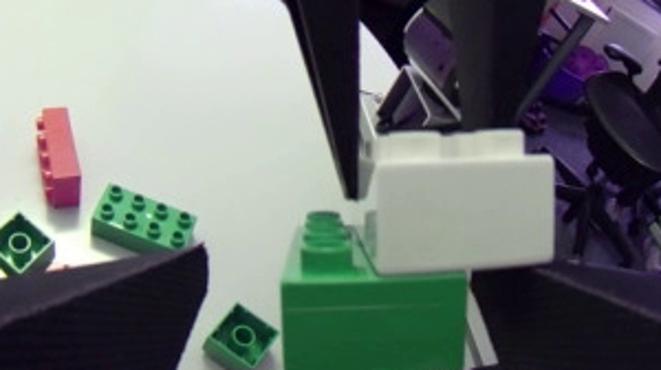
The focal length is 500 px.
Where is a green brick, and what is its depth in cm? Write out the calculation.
Position in the image: (364, 298)
Endpoints: (280, 297), (466, 297)
Apparent size = 466 - 280 = 186 px
Physical size ~ 3.1 cm
Distance from the camera = focal length * physical size / apparent size = 500 * 3.1 / 186 = 8.3 cm
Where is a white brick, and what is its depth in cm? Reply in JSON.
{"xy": [459, 201], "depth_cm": 8.3}
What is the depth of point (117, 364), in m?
0.07
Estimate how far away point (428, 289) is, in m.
0.08
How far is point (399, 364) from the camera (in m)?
0.08
